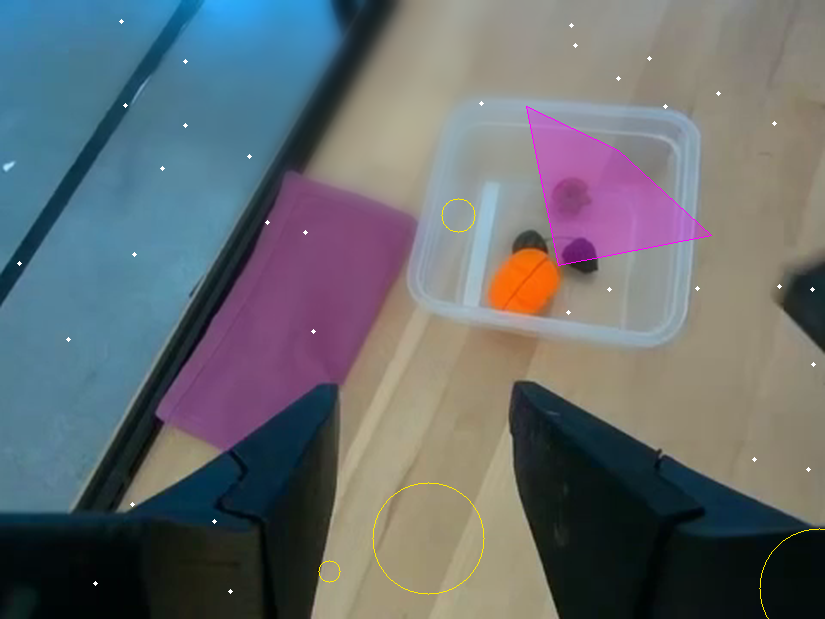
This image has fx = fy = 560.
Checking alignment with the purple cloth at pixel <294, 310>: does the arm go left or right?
left
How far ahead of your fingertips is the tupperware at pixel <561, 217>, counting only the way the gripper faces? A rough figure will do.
33cm
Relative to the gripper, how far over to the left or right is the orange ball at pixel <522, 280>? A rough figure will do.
9cm to the right
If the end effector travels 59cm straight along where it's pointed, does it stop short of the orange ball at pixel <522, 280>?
no
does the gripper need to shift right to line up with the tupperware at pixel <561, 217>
yes
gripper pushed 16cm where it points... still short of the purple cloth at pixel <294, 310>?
yes
